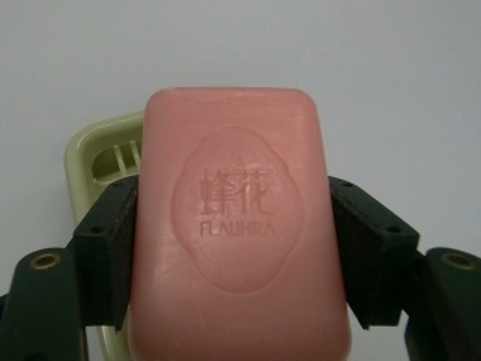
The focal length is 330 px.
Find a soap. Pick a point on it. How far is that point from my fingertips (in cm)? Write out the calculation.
Where the fingertips would meet: pixel (221, 202), depth ≈ 11.4 cm
Soap: pixel (236, 298), depth ≈ 7.3 cm
Ahead = object depth - fingertip depth = 7.3 - 11.4 = -4.1 cm
Right of the fingertips ≈ 0.0 cm
Down from the fingertips ≈ 1.9 cm
Straight-line distance = √(ahead² + right² + down²) = √((-4.1)² + 0.0² + 1.9²) = 4.5 cm
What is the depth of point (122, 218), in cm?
7.6
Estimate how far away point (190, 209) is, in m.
0.080
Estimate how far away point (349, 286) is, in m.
0.079
